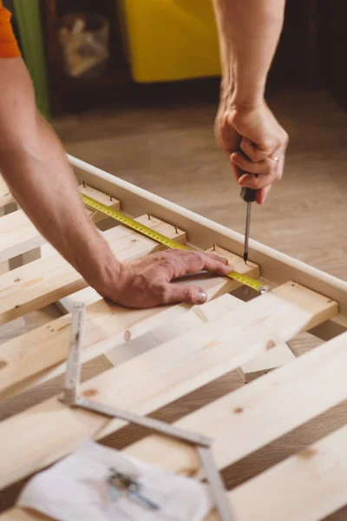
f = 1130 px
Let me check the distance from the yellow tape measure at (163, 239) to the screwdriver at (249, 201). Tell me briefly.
Just about 19 cm.
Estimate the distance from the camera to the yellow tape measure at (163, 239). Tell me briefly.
Around 179 cm.
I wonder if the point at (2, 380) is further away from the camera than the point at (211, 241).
no
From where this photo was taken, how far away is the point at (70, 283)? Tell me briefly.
Depth: 169 cm.
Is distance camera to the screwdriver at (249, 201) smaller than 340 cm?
yes
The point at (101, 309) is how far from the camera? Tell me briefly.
Depth: 163 cm.
